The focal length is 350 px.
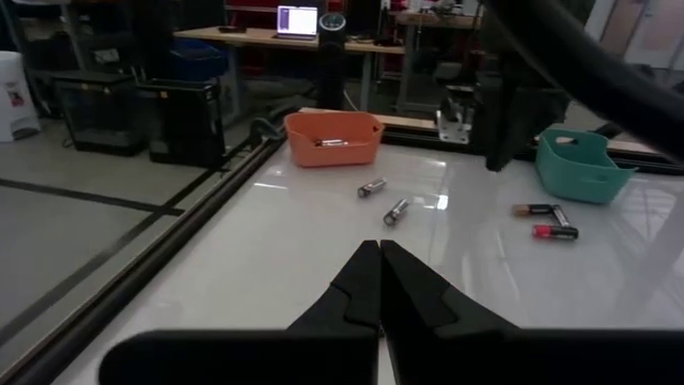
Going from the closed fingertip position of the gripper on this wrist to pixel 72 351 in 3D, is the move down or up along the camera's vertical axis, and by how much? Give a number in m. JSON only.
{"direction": "down", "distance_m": 0.097}

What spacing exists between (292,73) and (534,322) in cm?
322.3

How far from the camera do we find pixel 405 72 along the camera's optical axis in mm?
2628

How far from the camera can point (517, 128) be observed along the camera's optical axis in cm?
31.9

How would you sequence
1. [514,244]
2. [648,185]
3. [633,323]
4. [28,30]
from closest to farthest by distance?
[633,323] < [514,244] < [648,185] < [28,30]

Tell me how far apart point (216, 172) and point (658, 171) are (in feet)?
7.400

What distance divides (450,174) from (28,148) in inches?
126.34

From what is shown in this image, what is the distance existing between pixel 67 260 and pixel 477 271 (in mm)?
1828

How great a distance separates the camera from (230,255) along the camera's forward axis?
1.204 feet

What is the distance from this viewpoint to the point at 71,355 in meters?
0.254

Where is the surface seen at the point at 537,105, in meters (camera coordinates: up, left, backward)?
(0.080, -0.172, -0.306)

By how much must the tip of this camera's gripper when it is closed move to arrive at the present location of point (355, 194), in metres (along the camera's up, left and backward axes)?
(0.021, -0.006, -0.381)

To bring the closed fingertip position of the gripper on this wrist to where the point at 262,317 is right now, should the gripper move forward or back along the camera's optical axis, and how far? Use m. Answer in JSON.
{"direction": "forward", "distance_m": 0.189}

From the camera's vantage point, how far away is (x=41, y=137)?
2.719 metres

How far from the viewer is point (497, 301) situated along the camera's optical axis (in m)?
0.325

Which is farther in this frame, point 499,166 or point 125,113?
point 125,113

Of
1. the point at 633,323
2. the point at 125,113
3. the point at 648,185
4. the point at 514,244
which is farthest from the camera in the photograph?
the point at 125,113

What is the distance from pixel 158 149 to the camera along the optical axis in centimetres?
243.0

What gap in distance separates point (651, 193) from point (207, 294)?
64.1cm

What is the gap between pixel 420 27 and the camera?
2.382 metres

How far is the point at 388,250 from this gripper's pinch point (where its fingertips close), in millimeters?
15

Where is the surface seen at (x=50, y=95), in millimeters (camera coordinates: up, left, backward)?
(847, 2488, -2903)

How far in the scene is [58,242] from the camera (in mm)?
1644

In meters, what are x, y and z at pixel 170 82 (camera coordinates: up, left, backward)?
(0.748, 1.152, -2.280)

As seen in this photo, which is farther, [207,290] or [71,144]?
[71,144]

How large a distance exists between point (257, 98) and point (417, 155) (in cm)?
336.4

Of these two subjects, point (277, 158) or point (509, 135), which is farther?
point (277, 158)
